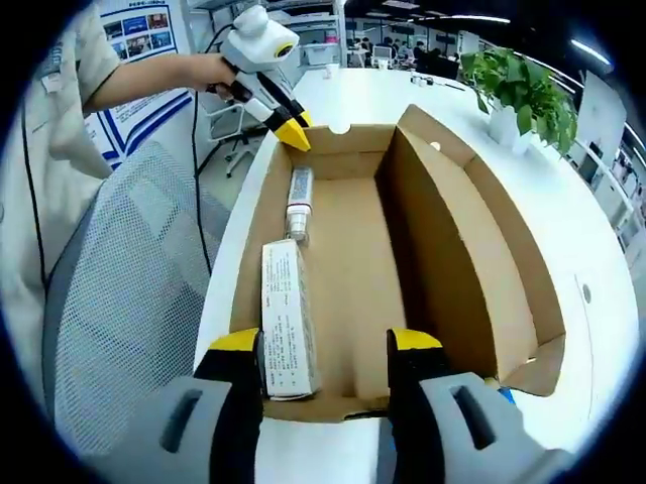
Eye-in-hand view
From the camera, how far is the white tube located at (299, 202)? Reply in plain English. Roughly 24.7 cm.
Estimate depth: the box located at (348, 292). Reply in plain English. Estimated at 20.4 cm.
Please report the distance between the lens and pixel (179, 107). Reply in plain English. About 128.3 cm from the camera.
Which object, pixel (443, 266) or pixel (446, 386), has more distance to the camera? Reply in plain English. The farther one is pixel (443, 266).
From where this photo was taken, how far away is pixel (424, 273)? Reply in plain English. Estimated at 18.3 cm.
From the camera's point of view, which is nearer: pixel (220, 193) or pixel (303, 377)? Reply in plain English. Pixel (303, 377) is in front.
